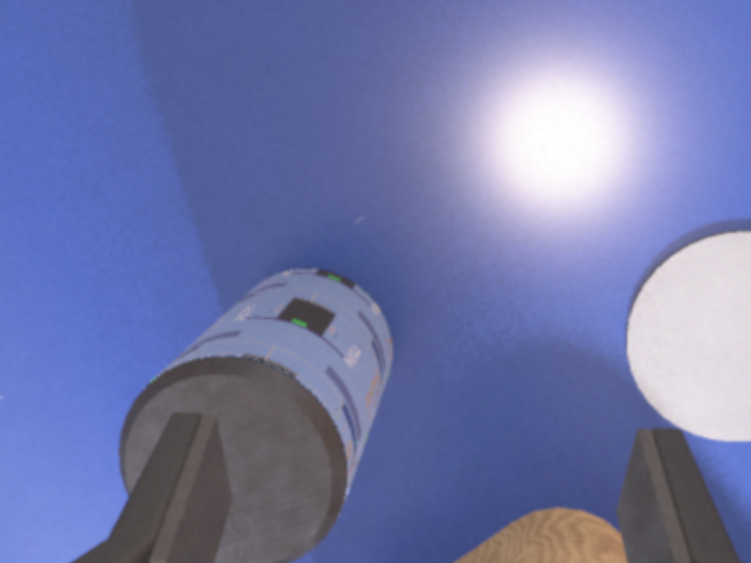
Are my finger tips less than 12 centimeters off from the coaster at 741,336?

nope

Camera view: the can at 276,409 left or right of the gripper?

left

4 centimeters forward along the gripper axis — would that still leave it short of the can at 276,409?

yep

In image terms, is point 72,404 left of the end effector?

yep

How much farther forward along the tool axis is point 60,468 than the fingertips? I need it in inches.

5.8 inches

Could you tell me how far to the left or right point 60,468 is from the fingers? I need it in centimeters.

left by 18.3 centimeters

